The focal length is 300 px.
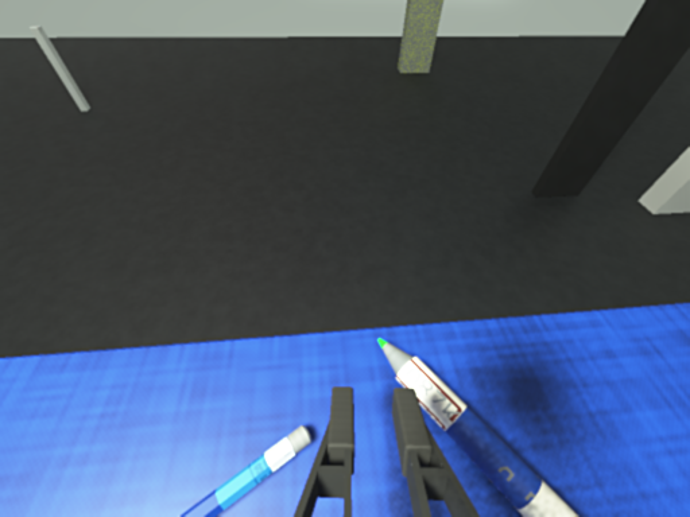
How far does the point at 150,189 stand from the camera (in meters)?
1.618

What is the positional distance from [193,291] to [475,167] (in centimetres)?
165.3

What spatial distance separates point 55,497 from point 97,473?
1.6 cm

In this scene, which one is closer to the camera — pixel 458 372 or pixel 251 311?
pixel 458 372

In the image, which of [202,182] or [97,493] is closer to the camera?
[97,493]

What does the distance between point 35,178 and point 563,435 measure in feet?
7.887

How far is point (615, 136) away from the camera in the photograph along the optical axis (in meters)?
1.395

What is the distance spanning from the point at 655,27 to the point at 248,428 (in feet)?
5.653

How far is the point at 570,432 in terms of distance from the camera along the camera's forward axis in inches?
5.90

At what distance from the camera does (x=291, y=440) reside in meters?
0.138

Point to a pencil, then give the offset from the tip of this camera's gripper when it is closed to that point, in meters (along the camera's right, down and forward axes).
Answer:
(249, 475), offset (-0.050, 0.044, 0.025)

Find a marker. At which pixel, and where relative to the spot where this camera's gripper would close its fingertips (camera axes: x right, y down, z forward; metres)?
(476, 439), offset (0.048, 0.031, 0.029)

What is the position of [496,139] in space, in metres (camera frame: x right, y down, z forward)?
(1.021, -0.803, 2.045)

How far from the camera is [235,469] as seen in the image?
138mm

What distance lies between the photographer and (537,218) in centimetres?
152.8

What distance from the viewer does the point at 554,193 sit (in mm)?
1623

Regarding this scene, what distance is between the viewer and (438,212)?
154.6cm

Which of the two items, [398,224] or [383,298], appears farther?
[398,224]

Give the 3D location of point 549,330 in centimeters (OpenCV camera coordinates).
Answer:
(12.5, 4.4, 18.6)
